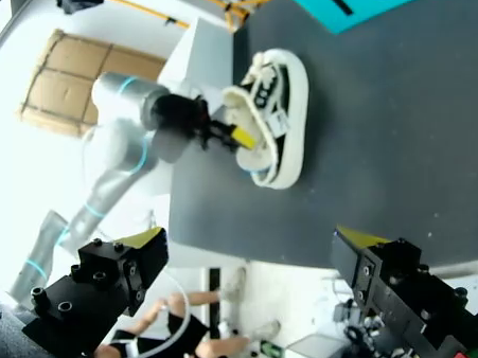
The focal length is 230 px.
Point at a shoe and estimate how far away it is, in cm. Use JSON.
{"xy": [267, 105], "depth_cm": 33.0}
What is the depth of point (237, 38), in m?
0.65
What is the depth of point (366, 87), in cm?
27.5
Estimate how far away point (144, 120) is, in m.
0.37
